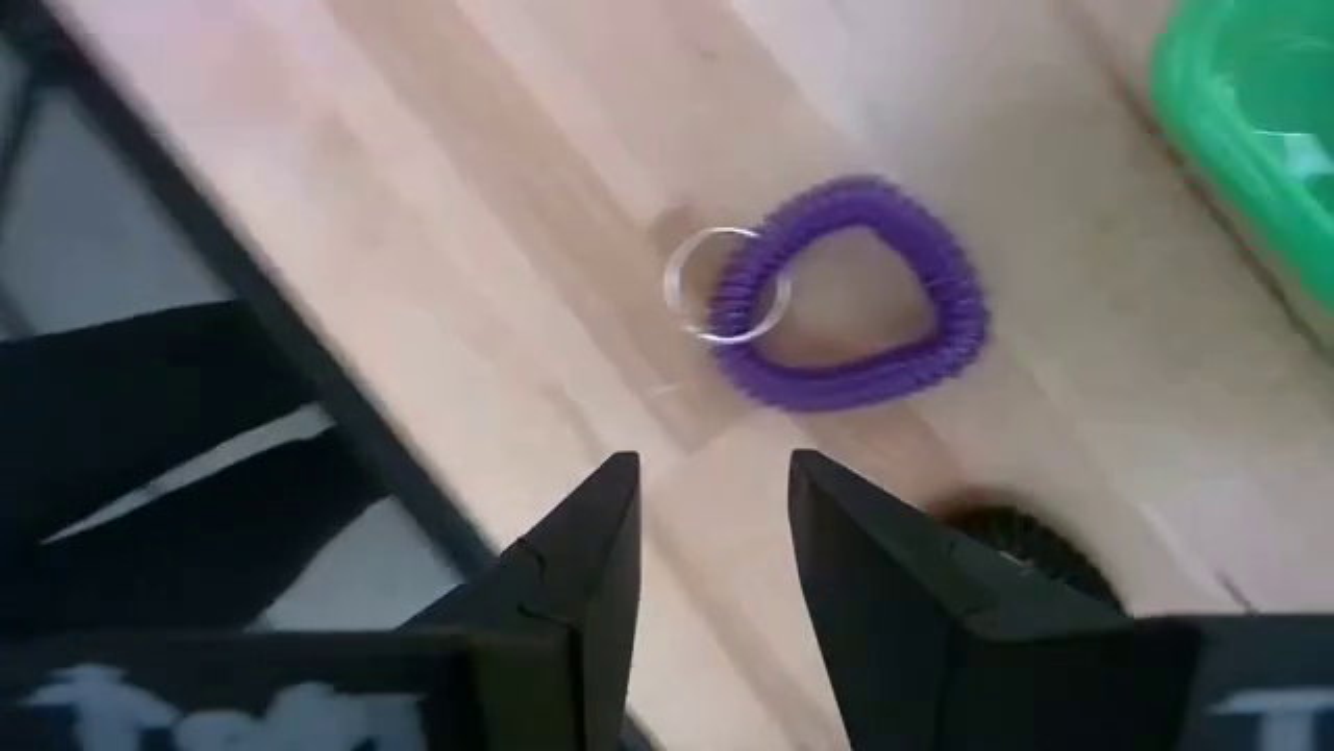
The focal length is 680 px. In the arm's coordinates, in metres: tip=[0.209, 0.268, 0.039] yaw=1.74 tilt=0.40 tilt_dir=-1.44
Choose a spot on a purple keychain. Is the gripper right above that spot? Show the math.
Purple keychain: at (847, 316)
Where the gripper would land: (788, 396)
Gap right in the image ≈ 0.010 m
Gap up in the image ≈ 0.019 m
Image right, in the arm's axes = (cos(yaw), sin(yaw)) = (cos(1.74), sin(1.74)) = (-0.168, 0.986)
Image up, in the arm's axes = (-sin(yaw), cos(yaw)) = (-0.986, -0.168)
Move = gap right × image right + gap up × image up = 0.010 × (-0.168, 0.986) + 0.019 × (-0.986, -0.168) = (-0.020, 0.007) m
Target = tip + move = (0.209, 0.268) + (-0.020, 0.007) = (0.189, 0.275) m
Distance to move = √((-0.020)² + 0.007²) = 0.021 m
Lined up (within 0.02 m)? 0.021 ≥ 0.02, so no
